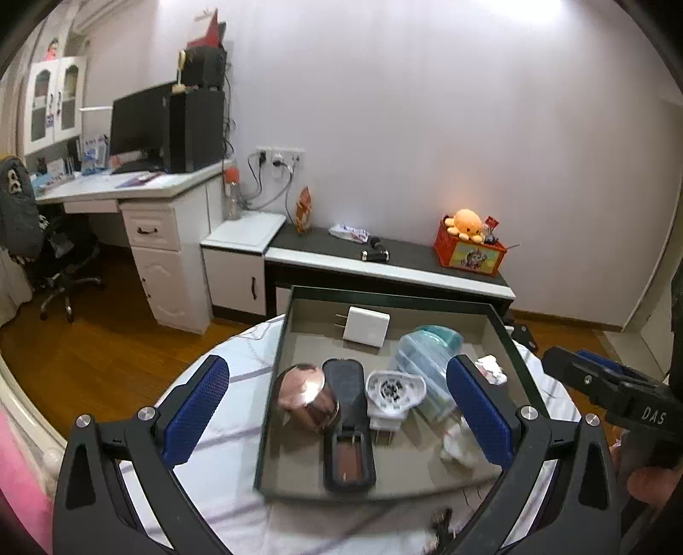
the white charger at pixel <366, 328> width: 2.0 in
